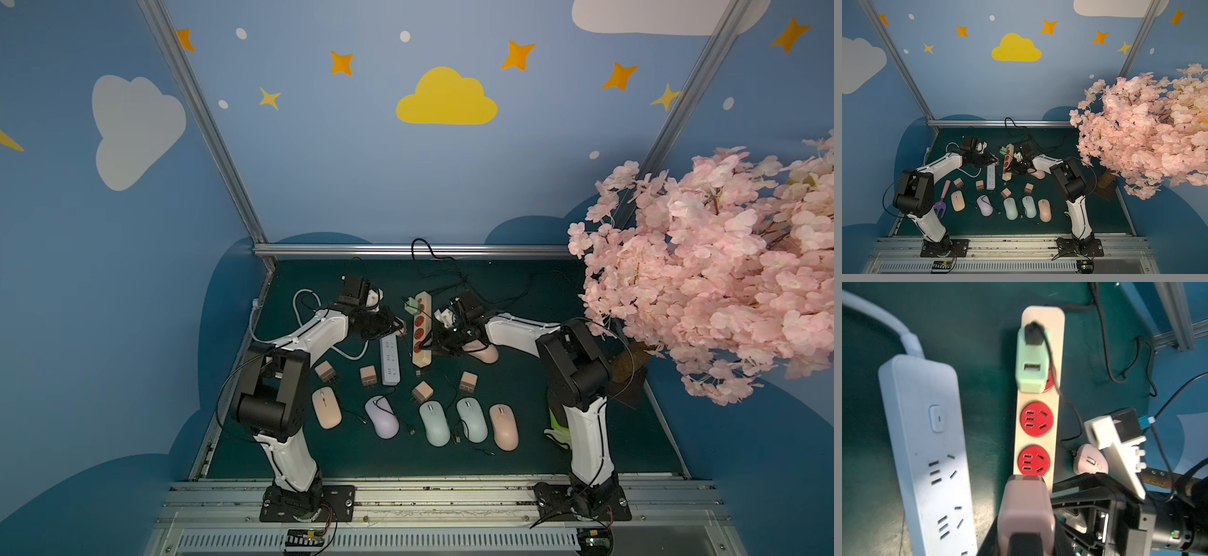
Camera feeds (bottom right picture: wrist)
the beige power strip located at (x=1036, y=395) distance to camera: 16 centimetres
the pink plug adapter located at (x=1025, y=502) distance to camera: 7 centimetres
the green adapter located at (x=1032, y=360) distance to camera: 14 centimetres
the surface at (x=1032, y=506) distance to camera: 7 centimetres
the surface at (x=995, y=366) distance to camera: 18 centimetres
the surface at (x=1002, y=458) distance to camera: 18 centimetres
